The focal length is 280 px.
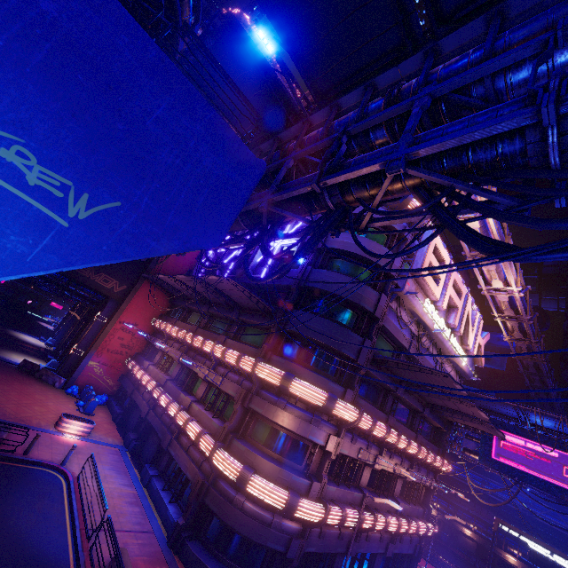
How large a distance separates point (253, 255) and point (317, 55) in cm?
1572

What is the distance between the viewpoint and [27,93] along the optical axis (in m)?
4.64

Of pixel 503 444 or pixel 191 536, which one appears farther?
pixel 503 444

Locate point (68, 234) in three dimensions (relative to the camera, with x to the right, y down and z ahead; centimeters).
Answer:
(-382, -87, 504)

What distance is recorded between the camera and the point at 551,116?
445 centimetres

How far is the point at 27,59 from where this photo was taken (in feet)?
15.2

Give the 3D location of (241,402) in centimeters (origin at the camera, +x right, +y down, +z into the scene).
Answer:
(-232, 653, 1565)

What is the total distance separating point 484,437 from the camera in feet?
88.7

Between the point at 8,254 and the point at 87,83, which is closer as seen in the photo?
the point at 8,254

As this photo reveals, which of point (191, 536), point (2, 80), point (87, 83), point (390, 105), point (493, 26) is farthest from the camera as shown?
point (191, 536)

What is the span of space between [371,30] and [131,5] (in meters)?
12.8

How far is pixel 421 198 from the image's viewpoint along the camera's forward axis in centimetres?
670

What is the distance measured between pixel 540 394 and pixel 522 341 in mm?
18070

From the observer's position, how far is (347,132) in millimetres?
8852

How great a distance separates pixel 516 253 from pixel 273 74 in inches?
441

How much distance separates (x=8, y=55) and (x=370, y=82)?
9292 mm

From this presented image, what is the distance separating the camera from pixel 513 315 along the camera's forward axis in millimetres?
26594

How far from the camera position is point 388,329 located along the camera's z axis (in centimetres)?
1823

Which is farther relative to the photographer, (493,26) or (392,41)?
(392,41)

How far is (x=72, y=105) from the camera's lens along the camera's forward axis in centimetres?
502

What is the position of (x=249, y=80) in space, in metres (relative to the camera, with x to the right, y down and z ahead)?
(-1.45, -8.63, 12.03)

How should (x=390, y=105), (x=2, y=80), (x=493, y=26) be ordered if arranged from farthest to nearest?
(x=390, y=105), (x=493, y=26), (x=2, y=80)

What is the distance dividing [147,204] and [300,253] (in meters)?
4.51
